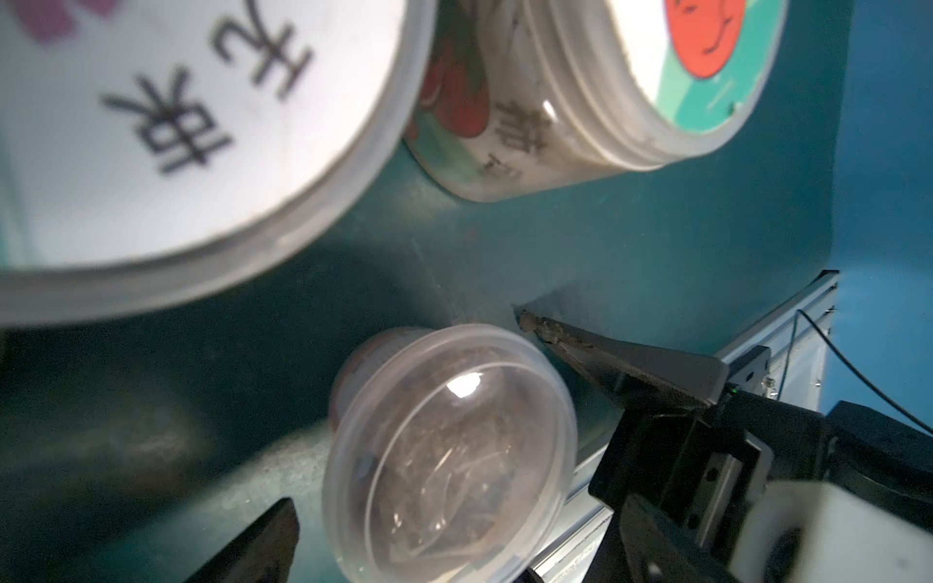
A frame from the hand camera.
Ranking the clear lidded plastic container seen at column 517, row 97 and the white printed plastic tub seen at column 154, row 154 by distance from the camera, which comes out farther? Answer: clear lidded plastic container
